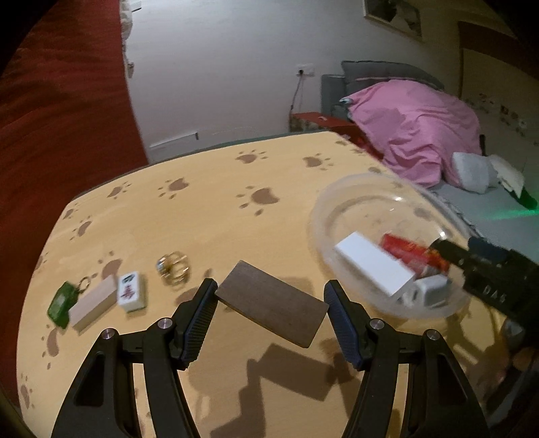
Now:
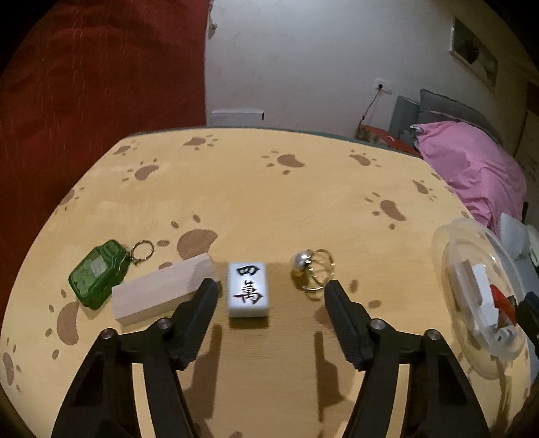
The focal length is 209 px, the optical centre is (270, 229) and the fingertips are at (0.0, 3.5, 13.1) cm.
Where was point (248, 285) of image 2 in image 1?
[128, 288]
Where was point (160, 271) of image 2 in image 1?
[89, 292]
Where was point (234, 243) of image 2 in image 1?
[131, 263]
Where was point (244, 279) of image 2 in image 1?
[125, 285]
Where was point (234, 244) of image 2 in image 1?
[131, 264]
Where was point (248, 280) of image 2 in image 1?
[127, 285]
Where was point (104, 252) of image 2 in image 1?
[62, 290]
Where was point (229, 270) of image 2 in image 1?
[119, 281]
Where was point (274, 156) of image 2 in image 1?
[167, 185]
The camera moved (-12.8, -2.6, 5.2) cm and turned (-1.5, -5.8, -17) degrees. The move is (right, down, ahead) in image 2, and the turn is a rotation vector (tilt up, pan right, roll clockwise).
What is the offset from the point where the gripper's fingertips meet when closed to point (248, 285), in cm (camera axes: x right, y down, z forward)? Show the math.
Match in image 1: (128, 288)
Lens distortion: too large to triangulate
Estimated depth ≈ 14.0 cm
Right of the camera ≈ -1.5 cm
Down from the camera ≈ 3.9 cm
Offset = (right, down, depth) - fingertips = (-1.5, 3.9, 14.0) - (0.0, 3.5, 13.1) = (-1.5, 0.4, 0.9) cm
If I closed now, would that point be between the fingertips? maybe
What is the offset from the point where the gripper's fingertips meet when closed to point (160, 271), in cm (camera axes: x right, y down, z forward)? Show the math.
Match in image 1: (89, 292)
Lens distortion: too large to triangulate
Estimated depth ≈ 14.3 cm
Right of the camera ≈ -8.5 cm
Down from the camera ≈ 3.3 cm
Offset = (right, down, depth) - fingertips = (-8.5, 3.3, 14.3) - (0.0, 3.5, 13.1) = (-8.5, -0.2, 1.2) cm
If I closed now, would that point be between the fingertips? no
